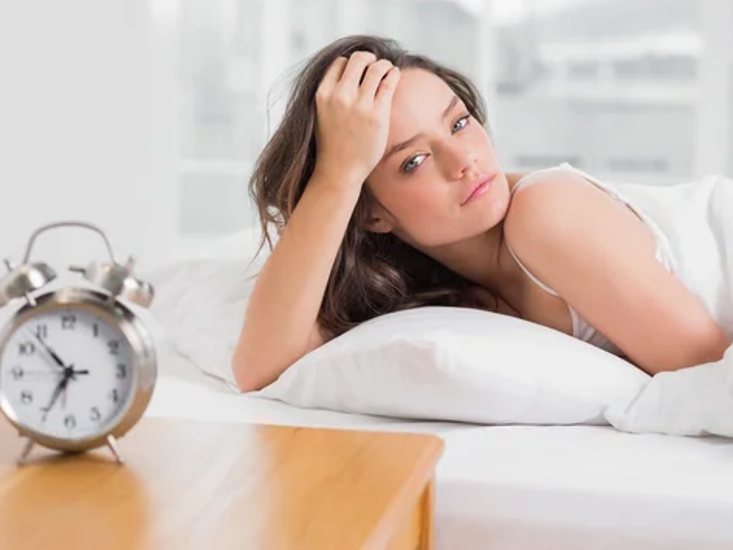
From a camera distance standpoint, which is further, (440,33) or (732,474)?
(440,33)

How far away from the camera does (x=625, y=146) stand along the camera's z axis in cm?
469

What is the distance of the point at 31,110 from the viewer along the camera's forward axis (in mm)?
4054

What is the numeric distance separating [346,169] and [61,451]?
67 centimetres

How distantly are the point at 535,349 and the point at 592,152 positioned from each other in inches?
125

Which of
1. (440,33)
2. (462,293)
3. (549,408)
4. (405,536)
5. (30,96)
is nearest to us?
(405,536)

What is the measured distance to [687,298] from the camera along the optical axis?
1763 millimetres

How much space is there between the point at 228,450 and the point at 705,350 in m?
0.75

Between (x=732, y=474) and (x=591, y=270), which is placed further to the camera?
(x=591, y=270)

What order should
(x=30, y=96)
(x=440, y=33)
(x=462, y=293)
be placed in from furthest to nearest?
(x=440, y=33) > (x=30, y=96) > (x=462, y=293)

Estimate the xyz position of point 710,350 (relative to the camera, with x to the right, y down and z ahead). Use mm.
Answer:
(463, 102, 1756)

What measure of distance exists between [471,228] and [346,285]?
0.25 metres

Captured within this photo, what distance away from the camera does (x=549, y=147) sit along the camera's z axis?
189 inches

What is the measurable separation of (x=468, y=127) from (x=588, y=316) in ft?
1.07

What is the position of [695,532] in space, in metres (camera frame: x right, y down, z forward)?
(0.35, 0.28, 1.40)

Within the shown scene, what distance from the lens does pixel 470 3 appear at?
4.71 meters

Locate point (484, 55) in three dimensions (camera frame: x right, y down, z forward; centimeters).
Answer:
(42, -79, 469)

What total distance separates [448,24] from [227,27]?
2.69ft

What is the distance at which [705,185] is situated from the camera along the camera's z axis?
2.05 meters

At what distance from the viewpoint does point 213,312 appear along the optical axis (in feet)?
6.82

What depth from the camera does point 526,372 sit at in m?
1.64

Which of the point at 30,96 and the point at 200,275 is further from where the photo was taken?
the point at 30,96

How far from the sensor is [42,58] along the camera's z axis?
13.3ft
